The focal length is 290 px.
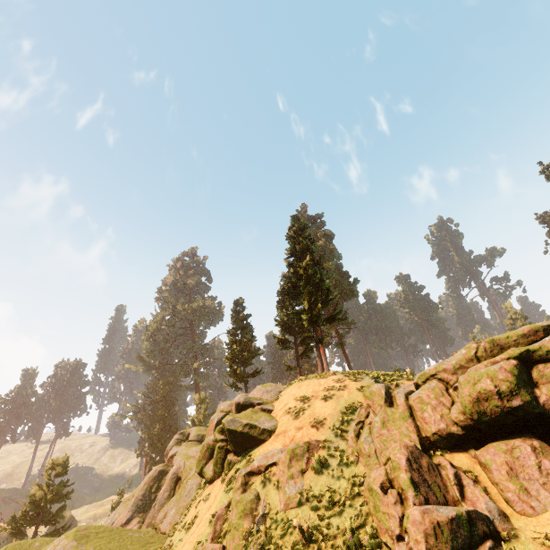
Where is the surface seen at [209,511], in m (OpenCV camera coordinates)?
(-3.18, 11.57, 13.89)

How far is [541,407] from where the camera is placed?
877 centimetres

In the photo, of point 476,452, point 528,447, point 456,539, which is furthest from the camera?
point 476,452

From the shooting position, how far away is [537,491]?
771 centimetres

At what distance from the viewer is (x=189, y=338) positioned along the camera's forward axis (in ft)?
253

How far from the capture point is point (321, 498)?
34.2ft

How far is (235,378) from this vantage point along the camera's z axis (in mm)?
34096

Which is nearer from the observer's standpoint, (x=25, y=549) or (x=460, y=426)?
(x=460, y=426)

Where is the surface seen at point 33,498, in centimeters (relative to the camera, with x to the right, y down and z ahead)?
(-2640, 2452, 3117)

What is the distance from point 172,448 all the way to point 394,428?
31568mm

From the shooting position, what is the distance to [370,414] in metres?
12.9

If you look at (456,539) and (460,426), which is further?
(460,426)

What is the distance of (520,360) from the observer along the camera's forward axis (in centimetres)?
979

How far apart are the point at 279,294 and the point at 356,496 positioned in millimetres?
28065

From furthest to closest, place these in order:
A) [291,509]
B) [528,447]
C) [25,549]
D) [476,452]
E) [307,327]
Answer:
[307,327]
[25,549]
[291,509]
[476,452]
[528,447]

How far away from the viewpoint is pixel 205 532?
41.9ft

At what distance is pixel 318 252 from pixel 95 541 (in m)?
46.3

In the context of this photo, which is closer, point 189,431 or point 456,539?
point 456,539

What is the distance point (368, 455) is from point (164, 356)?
72781 millimetres

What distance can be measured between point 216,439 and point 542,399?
15.3 m

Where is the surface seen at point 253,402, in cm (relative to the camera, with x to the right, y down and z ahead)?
(-134, 796, 1767)

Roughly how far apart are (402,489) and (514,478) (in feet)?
10.1

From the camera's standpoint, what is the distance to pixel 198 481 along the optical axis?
71.1ft
